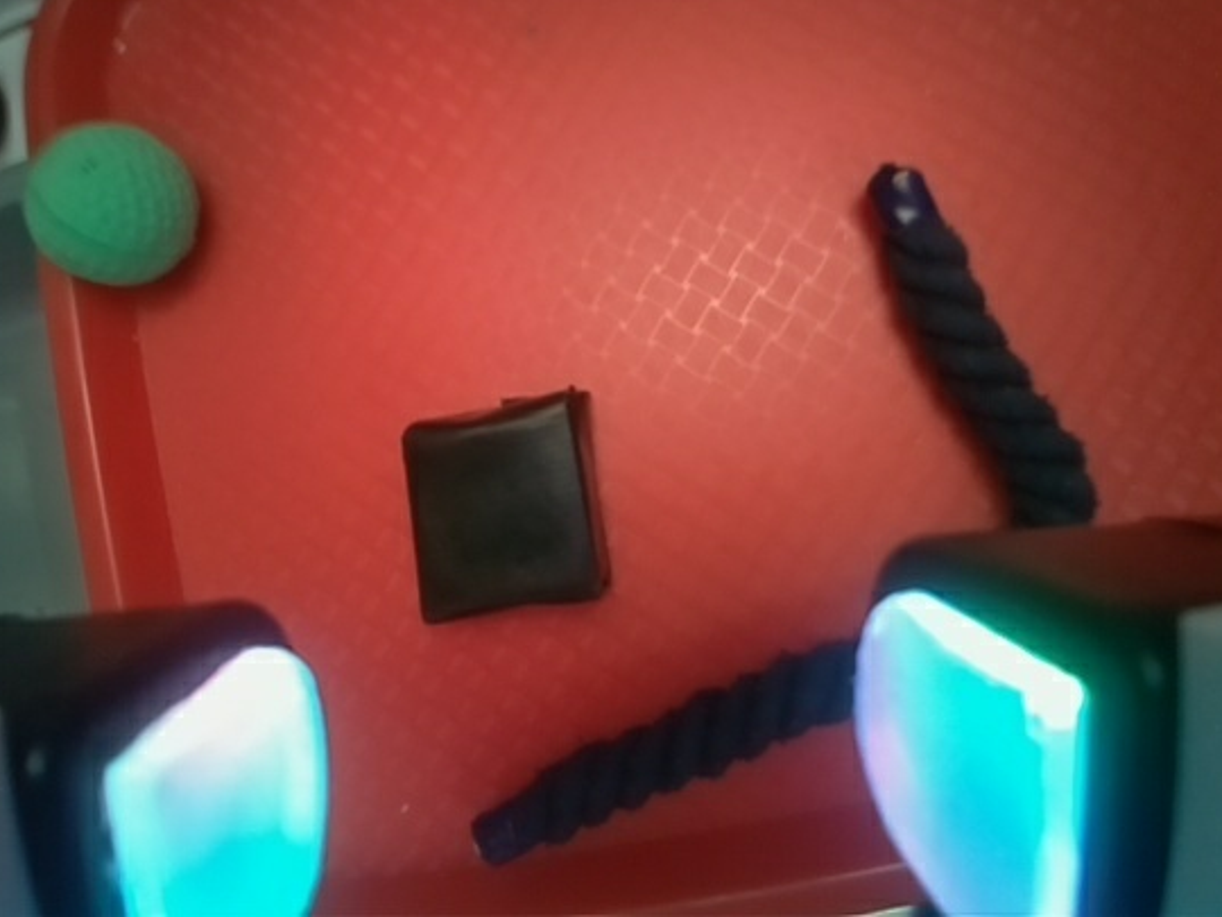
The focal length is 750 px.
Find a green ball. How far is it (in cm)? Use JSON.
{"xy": [109, 204], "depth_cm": 16.9}
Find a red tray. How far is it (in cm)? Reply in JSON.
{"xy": [532, 112], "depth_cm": 19.1}
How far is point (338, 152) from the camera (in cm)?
19.6
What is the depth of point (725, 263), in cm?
18.2
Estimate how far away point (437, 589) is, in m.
0.161
